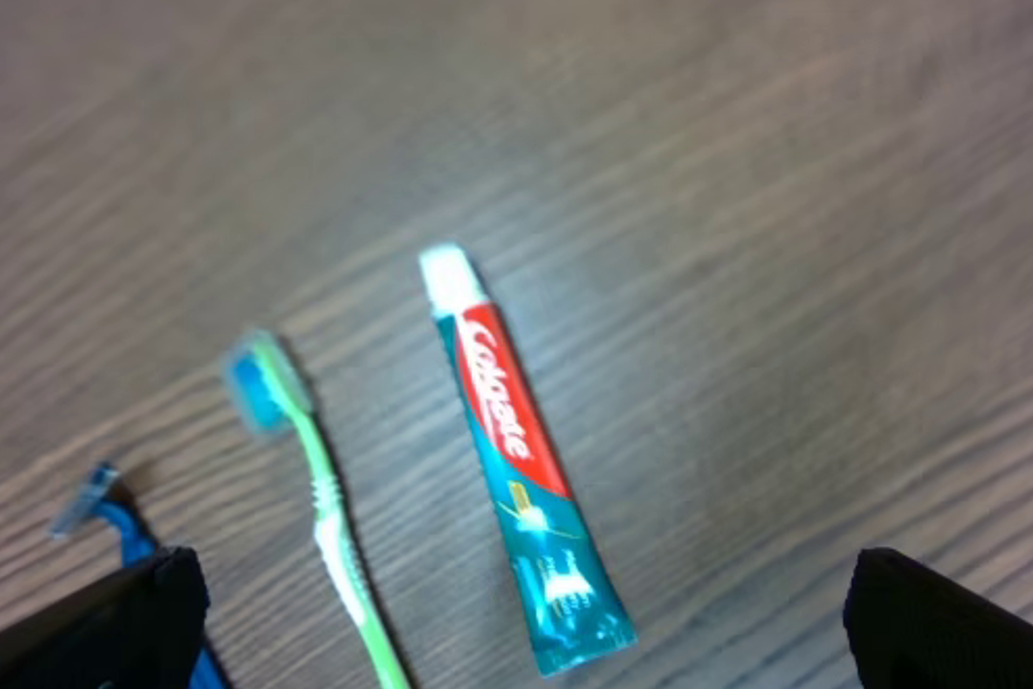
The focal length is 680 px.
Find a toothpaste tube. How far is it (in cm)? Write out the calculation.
Pixel: (579, 625)
Endpoints: (452, 245), (590, 659)
Apparent size = √((590 − 452)² + (659 − 245)²) = 436 px
Actual size ≈ 14.7 cm
Distance from the camera = focal length × actual size ÷ apparent size = 680 × 14.7 ÷ 436 = 22.9 cm
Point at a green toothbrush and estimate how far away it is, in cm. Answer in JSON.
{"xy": [274, 401], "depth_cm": 23.9}
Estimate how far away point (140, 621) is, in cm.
8.1
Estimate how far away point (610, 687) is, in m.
0.23
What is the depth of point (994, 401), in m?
0.23
